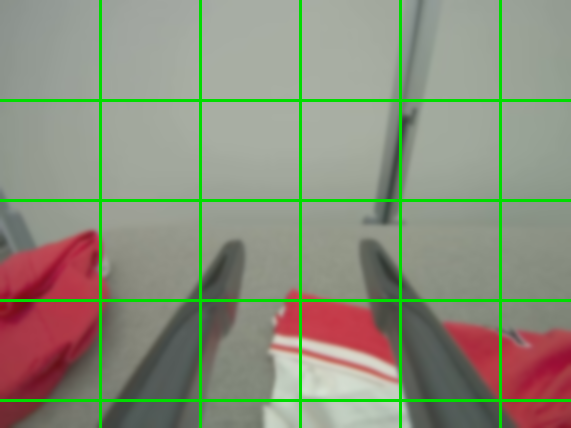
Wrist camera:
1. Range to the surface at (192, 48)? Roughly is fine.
62 cm
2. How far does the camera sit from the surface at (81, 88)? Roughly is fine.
67 cm
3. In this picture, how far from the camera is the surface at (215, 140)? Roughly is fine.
70 cm
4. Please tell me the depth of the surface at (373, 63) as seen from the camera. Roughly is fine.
61 cm
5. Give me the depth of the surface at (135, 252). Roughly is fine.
38 cm
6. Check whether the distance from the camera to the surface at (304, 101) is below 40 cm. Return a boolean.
false
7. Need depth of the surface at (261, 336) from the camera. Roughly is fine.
24 cm
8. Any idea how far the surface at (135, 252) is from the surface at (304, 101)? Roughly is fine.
46 cm
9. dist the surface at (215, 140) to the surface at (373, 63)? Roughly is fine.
39 cm
